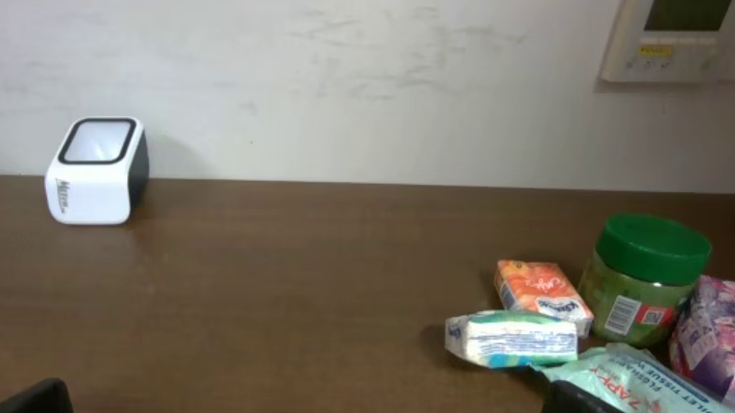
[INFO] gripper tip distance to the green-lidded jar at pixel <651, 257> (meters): 0.325
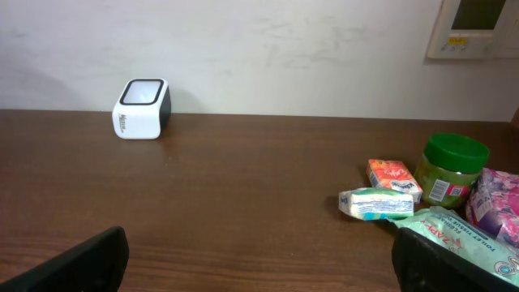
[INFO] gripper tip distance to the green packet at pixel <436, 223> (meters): 0.275
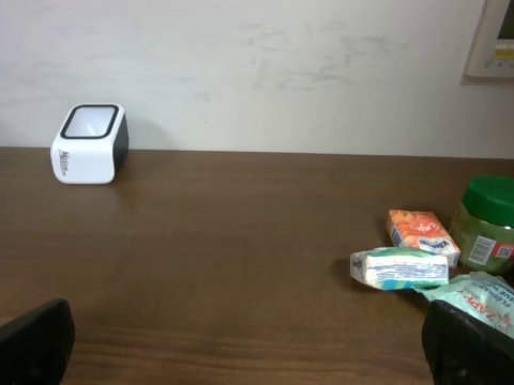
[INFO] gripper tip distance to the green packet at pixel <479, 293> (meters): 0.274
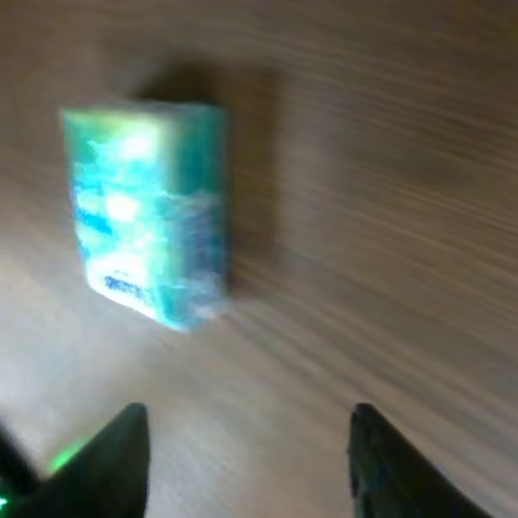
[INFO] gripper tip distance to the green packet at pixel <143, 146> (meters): 0.088
